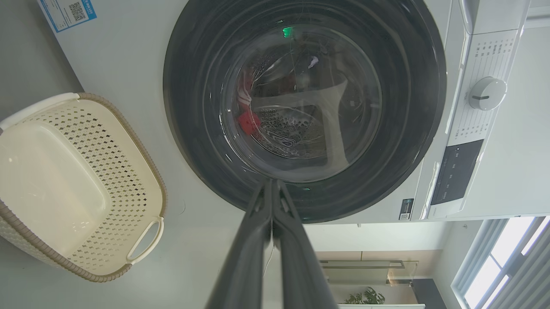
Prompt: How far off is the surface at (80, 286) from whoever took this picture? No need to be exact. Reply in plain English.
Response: The surface at (80, 286) lies at roughly 41 centimetres from the camera.

